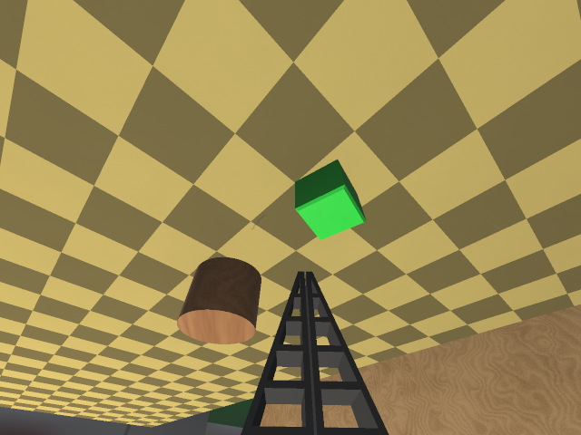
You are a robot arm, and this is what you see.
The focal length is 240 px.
1. What is the depth value of the point at (x=4, y=6)?
Approximately 7.5 cm.
2. Tell me the distance between the camera and the cylinder seen at (x=221, y=302).
About 13.1 cm.
3. Measure the straight-line distance from the cylinder seen at (x=221, y=302) to the cube seen at (x=328, y=201).
Roughly 8.2 cm in a straight line.
4. How far away does the cube seen at (x=328, y=201) sit from the point where this was shot?
9.5 cm or so.
5. Please tell me whether the point at (x=269, y=133) or the point at (x=238, y=21) is farther from the camera.
The point at (x=269, y=133) is the more distant one.
6. How far does the camera sit from the point at (x=149, y=121)?
Close to 9.7 cm.
7. What's the z-distance of the point at (x=81, y=216) from the camera?
About 13.2 cm.
